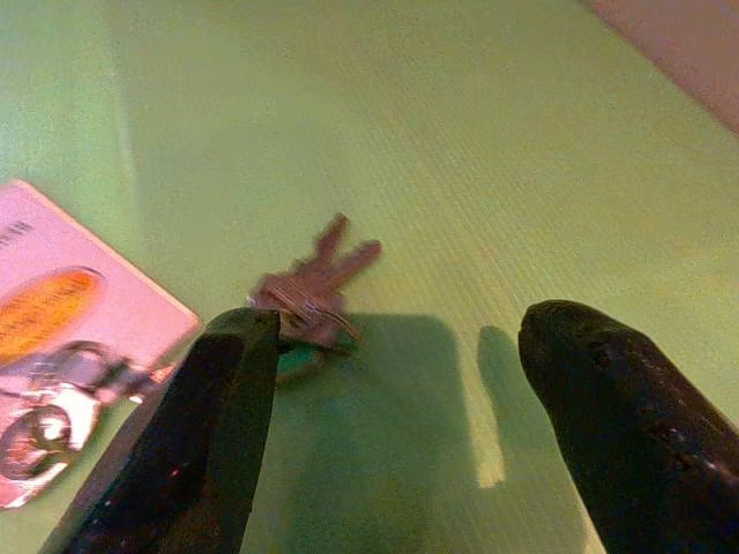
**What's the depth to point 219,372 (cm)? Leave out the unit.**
7.1

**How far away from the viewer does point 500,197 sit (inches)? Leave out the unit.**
6.9

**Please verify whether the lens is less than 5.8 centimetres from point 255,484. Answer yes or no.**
no

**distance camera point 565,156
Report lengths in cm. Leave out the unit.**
19.9

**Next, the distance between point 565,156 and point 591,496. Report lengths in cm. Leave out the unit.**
15.6

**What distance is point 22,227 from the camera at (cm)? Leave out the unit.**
13.8

